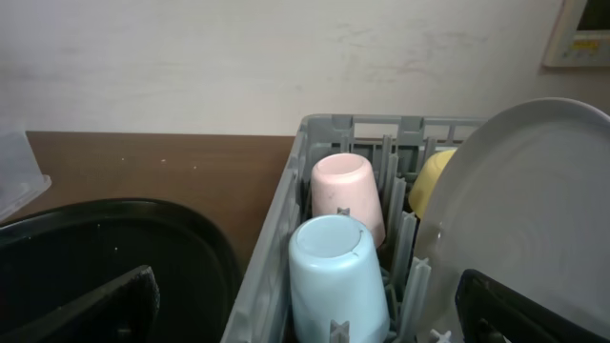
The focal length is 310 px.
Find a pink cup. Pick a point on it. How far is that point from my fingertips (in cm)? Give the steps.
Where the fingertips would meet: at (301, 284), depth ~ 9.5 cm
Pink cup: at (344, 187), depth ~ 27.4 cm
Forward = object depth - fingertip depth = 27.4 - 9.5 = 17.9 cm
Right of the fingertips ~ 3.8 cm
Down from the fingertips ~ -2.0 cm
Total distance = sqrt(forward**2 + right**2 + down**2) = sqrt(17.9**2 + 3.8**2 + (-2.0)**2) = 18.4 cm
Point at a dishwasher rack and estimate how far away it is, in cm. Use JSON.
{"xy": [315, 143], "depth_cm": 45.2}
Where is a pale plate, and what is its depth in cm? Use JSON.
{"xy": [516, 225], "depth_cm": 20.4}
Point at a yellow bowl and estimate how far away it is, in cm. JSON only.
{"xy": [416, 196], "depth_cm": 32.7}
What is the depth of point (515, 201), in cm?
20.7
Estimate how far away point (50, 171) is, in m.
0.52
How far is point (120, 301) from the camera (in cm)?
7.7
